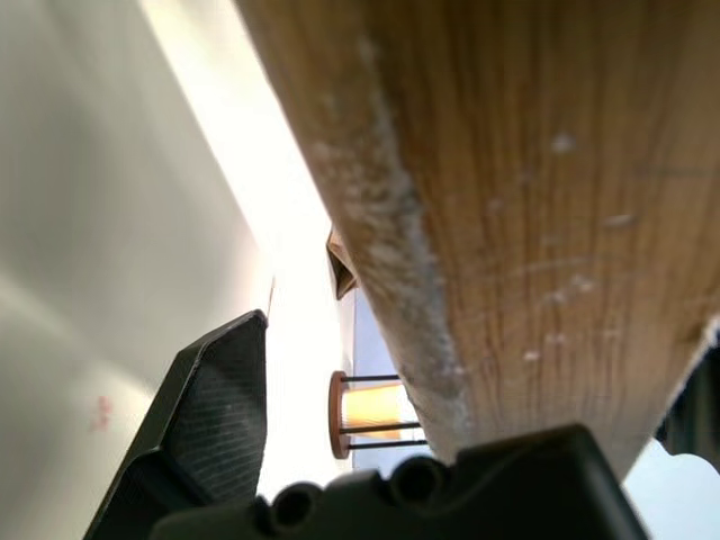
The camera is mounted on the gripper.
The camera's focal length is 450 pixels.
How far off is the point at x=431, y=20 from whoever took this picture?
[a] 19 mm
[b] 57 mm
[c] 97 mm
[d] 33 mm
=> d
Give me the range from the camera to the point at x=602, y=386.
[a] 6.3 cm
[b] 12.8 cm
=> a
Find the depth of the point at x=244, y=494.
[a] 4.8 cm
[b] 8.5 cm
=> b
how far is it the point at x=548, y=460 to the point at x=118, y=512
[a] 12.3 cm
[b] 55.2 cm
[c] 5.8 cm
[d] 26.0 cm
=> c
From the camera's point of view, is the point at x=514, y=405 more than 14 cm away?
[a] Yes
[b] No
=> b
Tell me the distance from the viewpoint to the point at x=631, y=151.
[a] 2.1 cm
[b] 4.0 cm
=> b
